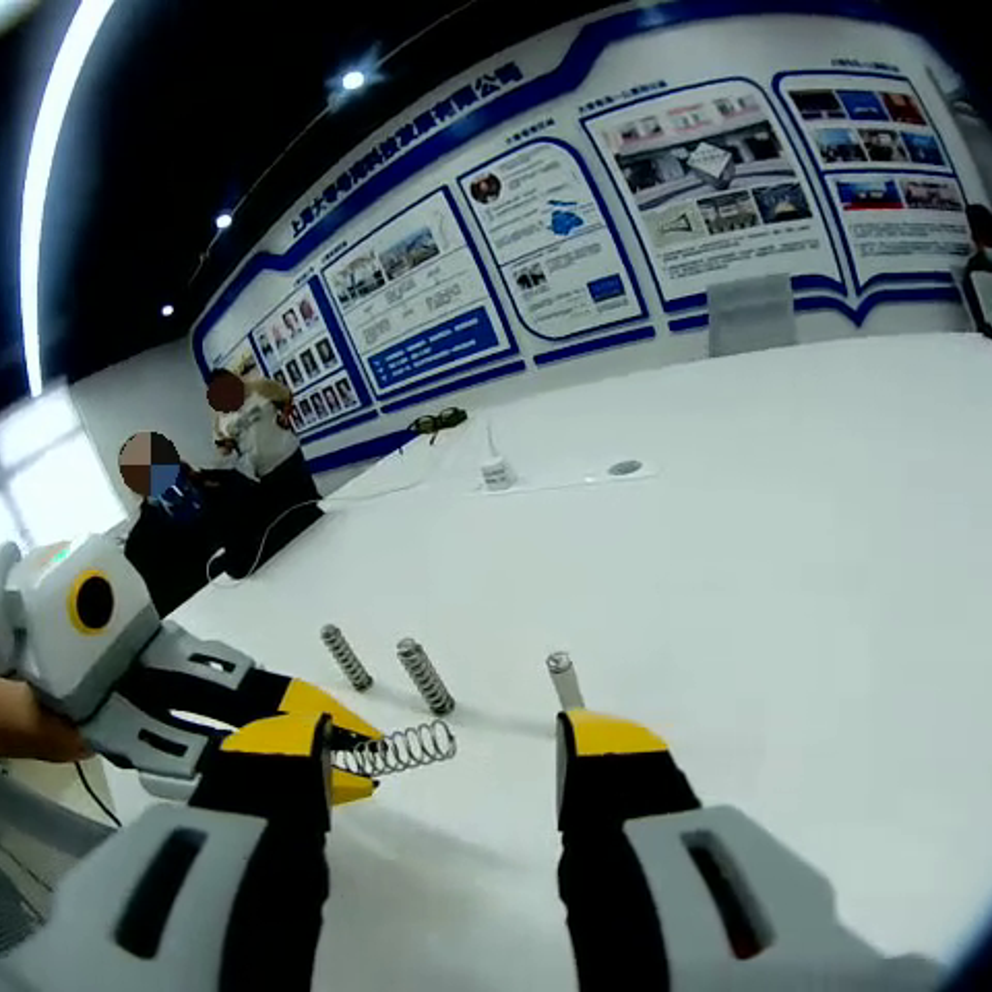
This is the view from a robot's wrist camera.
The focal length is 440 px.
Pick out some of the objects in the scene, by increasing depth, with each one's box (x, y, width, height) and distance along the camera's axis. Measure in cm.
- white power adapter: [479, 422, 38, 70], 56.6 cm
- black glasses: [407, 407, 60, 37], 115.3 cm
- gray chair: [707, 275, 91, 83], 118.6 cm
- wall poster board: [457, 138, 190, 201], 191.2 cm
- wall poster board: [322, 190, 195, 207], 247.4 cm

